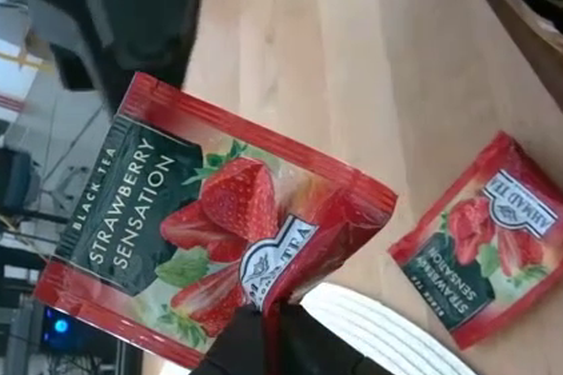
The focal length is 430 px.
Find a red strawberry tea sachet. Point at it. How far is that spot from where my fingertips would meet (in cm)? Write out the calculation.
Where the fingertips would meet: at (263, 317), depth ≈ 11.0 cm
Red strawberry tea sachet: at (503, 236), depth ≈ 18.0 cm
Forward = object depth - fingertip depth = 18.0 - 11.0 = 7.0 cm
Right of the fingertips ≈ 10.8 cm
Down from the fingertips ≈ -2.1 cm
Distance = sqrt(forward^2 + right^2 + down^2) = sqrt(7.0^2 + 10.8^2 + (-2.1)^2) = 13.0 cm
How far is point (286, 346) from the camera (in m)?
0.087
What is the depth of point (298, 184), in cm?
10.5
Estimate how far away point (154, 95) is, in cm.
11.5
